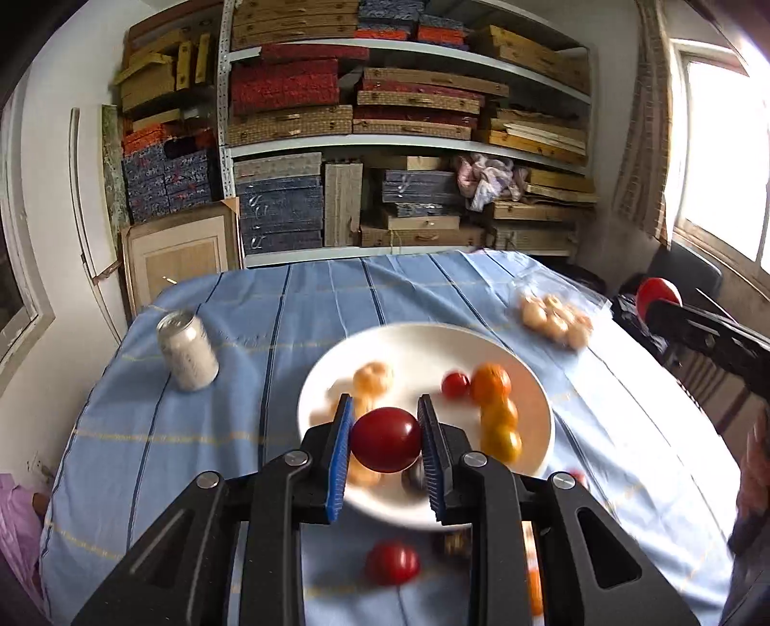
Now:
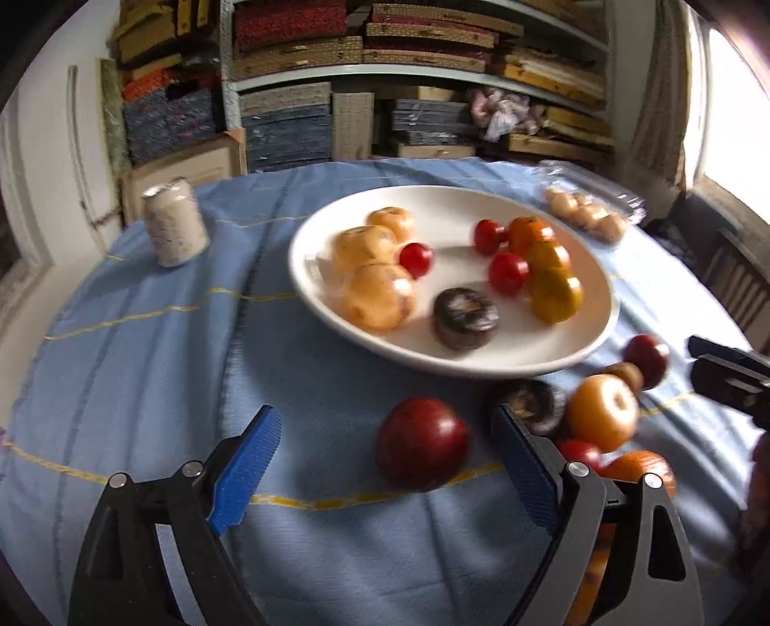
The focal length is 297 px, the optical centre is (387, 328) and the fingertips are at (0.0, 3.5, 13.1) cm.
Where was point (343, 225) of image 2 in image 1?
[336, 375]
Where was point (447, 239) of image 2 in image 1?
[423, 383]
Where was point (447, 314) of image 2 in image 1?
[412, 480]
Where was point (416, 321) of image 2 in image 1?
[393, 474]
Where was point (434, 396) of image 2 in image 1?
[402, 537]
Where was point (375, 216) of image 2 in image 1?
[362, 377]
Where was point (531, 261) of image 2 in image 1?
[485, 416]
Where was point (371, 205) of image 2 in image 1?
[360, 350]
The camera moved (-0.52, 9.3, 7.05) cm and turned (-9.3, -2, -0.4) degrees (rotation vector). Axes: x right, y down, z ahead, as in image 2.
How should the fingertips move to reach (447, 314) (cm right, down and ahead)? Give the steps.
In image 1: (412, 480)
Lens distortion: too large to triangulate
Estimated depth ≈ 16.1 cm
Right of the camera = (x − centre x) × depth ÷ focal length = (447 − 387) × 16.1 ÷ 297 = 3.3 cm
Down from the camera = (y − centre y) × depth ÷ focal length = (314 − 328) × 16.1 ÷ 297 = -0.8 cm
Offset = (right, down, depth) − fingertips = (3.3, -0.8, 16.1) − (0.0, 3.5, 13.1) = (3.3, -4.3, 3.0) cm
Between the fingers? no
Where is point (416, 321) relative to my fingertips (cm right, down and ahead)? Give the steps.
In image 1: (393, 474)
Lens distortion: too large to triangulate
Estimated depth ≈ 18.6 cm
Right of the camera = (x − centre x) × depth ÷ focal length = (416 − 387) × 18.6 ÷ 297 = 1.8 cm
Down from the camera = (y − centre y) × depth ÷ focal length = (321 − 328) × 18.6 ÷ 297 = -0.4 cm
Offset = (right, down, depth) − fingertips = (1.8, -0.4, 18.6) − (0.0, 3.5, 13.1) = (1.8, -3.9, 5.5) cm
Between the fingers? no
